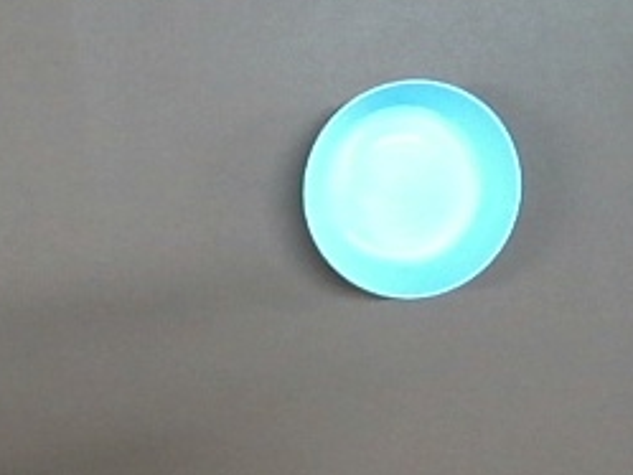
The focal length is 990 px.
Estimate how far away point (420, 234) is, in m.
0.583
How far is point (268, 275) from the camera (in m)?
0.599
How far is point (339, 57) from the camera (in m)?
0.564
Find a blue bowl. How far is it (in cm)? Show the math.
Pixel: (410, 191)
Edge pixels: (411, 80), (411, 298)
Apparent size = 298 - 80 = 218 px
Actual size ~ 12.4 cm
Distance from the camera = focal length * actual size / apparent size = 990 * 12.4 / 218 = 56.3 cm
